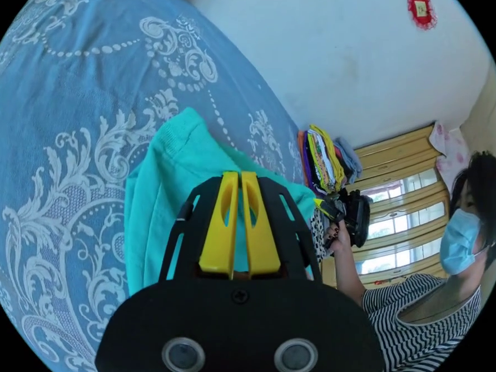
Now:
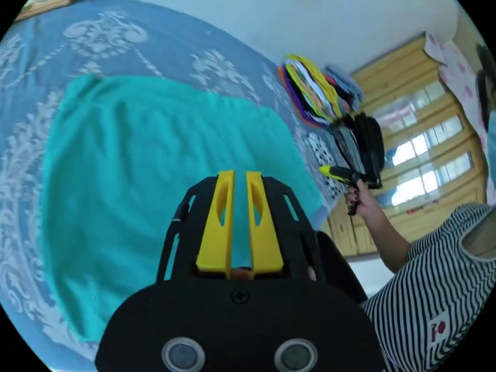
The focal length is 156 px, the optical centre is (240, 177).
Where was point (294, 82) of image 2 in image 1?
[311, 153]
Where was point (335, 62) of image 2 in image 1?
[345, 135]
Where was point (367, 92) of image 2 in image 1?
[366, 169]
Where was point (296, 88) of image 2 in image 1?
[310, 159]
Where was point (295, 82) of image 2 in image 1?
[311, 153]
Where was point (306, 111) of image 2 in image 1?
[313, 182]
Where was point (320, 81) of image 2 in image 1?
[332, 159]
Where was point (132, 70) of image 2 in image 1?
[205, 120]
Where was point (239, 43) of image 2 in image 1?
[277, 102]
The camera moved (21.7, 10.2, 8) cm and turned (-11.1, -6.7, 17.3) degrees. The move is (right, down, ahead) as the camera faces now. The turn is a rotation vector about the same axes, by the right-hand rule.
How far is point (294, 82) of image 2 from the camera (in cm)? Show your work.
Same point in image 1: (311, 153)
Lens distortion: too large to triangulate
Depth by eye ≈ 109.2 cm
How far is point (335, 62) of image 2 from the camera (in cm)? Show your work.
Same point in image 1: (345, 135)
Lens distortion: too large to triangulate
Depth by eye ≈ 147.4 cm
